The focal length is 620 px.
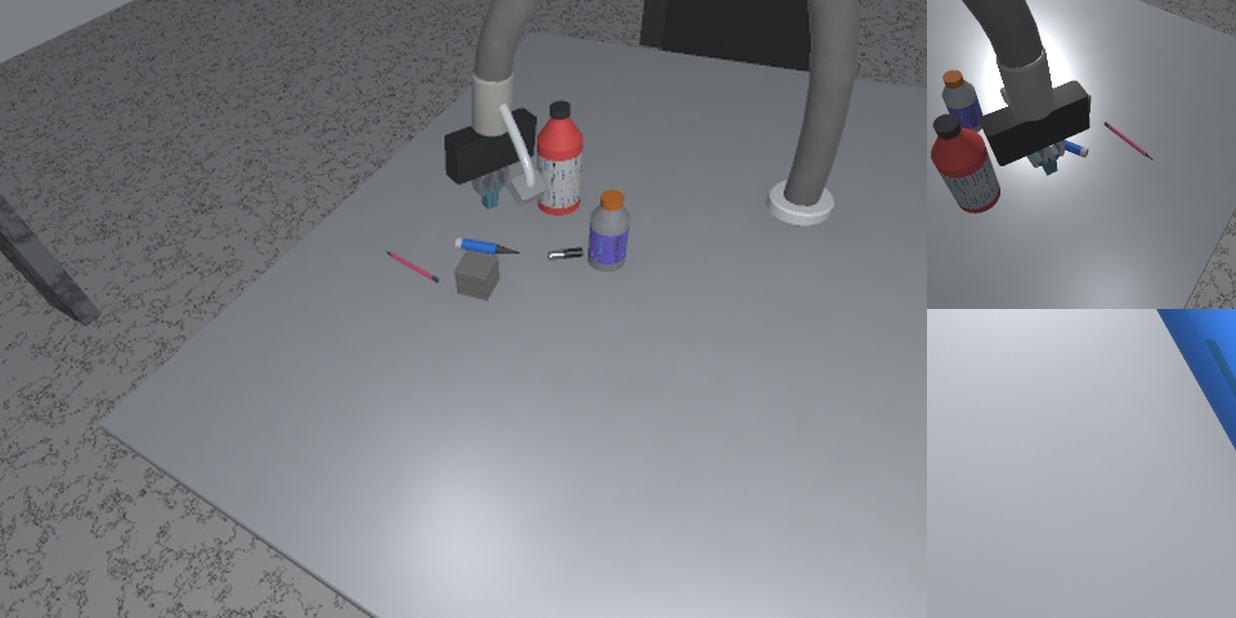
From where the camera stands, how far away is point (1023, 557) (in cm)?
13.7

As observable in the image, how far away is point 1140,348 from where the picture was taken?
4.65 inches

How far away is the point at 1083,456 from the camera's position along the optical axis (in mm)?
127

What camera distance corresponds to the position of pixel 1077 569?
5.60 inches
